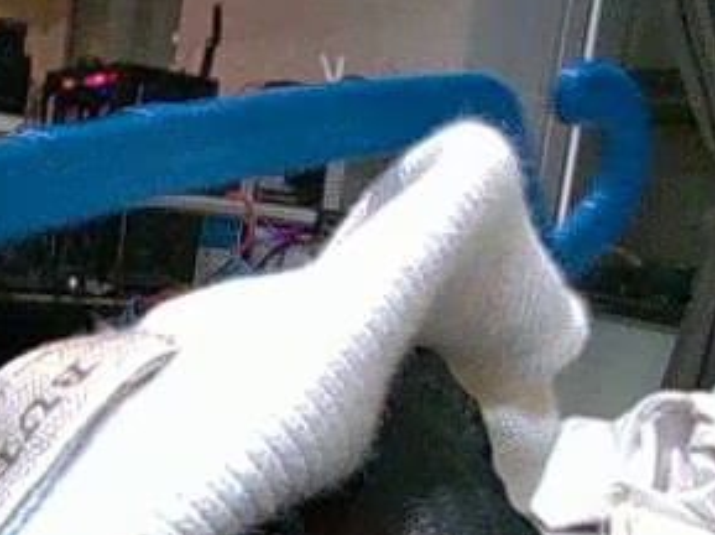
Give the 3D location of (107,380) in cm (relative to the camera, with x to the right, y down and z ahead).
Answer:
(-1.7, 0.8, 6.7)

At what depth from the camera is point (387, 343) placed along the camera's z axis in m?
0.070

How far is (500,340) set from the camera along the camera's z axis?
0.288ft

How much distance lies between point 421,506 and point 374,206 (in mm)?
24

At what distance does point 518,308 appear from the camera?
0.087 metres

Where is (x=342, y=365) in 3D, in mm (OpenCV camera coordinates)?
(-1, 6, 66)

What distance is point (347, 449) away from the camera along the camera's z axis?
0.215 ft

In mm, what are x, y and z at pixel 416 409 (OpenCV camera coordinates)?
(4, 11, 76)

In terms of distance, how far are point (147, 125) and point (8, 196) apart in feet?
0.039

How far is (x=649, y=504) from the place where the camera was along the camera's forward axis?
0.692m

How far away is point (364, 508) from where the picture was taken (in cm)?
6.7

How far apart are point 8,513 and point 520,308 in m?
0.046

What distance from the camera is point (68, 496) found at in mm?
61

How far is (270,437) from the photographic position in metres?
0.061

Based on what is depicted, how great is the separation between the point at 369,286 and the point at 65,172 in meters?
0.025

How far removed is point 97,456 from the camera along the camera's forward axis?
6.2cm
